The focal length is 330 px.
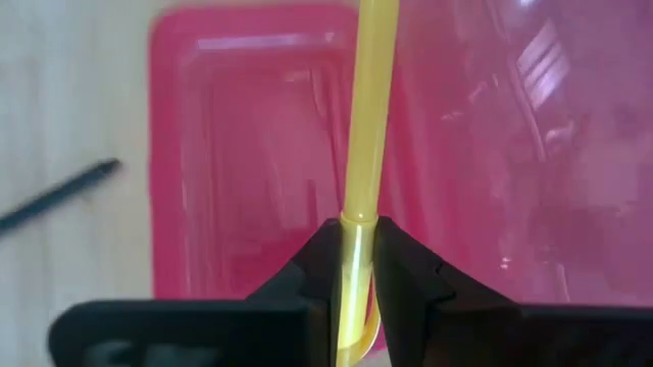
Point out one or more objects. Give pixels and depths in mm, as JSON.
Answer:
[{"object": "yellow pen", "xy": [364, 133], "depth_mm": 98}]

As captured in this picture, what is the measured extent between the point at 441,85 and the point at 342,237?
191 millimetres

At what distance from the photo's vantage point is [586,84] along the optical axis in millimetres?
240

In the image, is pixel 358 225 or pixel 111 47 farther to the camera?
pixel 111 47

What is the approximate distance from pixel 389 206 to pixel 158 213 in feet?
0.537

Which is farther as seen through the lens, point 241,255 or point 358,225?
point 241,255

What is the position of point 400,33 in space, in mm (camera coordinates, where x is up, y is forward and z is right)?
(116, 251, 59)

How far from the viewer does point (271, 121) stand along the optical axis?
0.243 m

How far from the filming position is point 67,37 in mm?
260

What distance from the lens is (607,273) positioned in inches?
8.59

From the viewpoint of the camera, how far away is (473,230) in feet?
0.731

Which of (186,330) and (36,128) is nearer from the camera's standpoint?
(186,330)

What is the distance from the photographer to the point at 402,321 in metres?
0.072

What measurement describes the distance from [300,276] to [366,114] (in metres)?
0.053

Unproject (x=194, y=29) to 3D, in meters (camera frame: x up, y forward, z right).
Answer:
(0.123, 0.258, -0.102)

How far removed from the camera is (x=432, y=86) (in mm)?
243

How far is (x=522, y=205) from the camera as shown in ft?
0.744

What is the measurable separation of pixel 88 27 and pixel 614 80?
40.7 centimetres
